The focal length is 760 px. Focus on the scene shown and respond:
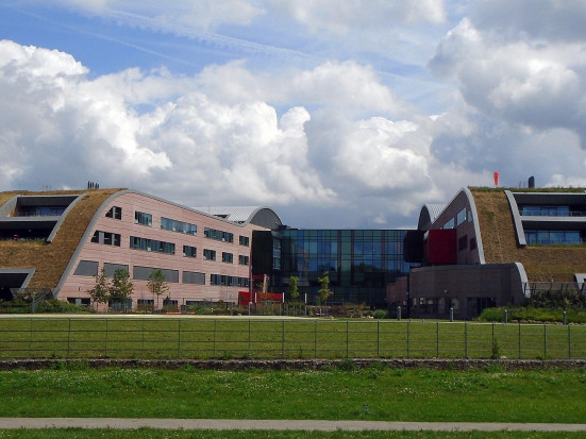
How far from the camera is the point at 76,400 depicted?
2387 cm

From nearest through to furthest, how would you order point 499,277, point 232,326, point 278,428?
point 278,428 → point 232,326 → point 499,277

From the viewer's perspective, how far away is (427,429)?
751 inches

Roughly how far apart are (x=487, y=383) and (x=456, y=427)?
25.1 feet

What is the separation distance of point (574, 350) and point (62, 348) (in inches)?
866

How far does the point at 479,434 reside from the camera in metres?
18.3

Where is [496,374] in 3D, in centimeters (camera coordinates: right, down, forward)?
(761, 582, 2817)

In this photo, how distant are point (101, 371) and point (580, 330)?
82.5 feet

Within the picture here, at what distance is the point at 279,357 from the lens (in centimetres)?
2995

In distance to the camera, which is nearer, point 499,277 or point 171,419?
point 171,419

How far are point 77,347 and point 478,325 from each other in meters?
22.5

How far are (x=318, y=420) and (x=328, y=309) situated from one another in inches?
2316

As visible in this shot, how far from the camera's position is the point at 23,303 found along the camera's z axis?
233ft

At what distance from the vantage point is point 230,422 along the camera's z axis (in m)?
20.2

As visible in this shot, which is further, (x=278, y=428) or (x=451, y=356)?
(x=451, y=356)

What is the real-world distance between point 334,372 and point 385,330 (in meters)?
11.8

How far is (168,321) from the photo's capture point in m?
48.7

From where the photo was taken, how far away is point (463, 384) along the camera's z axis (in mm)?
26290

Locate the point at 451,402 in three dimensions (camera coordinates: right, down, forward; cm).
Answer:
(503, 581, 2390)

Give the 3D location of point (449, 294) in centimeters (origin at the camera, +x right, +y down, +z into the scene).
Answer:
(1580, 763, 7605)

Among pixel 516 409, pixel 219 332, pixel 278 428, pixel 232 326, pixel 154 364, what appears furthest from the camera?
pixel 232 326

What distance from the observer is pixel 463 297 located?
74.3 metres

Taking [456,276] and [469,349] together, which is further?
[456,276]
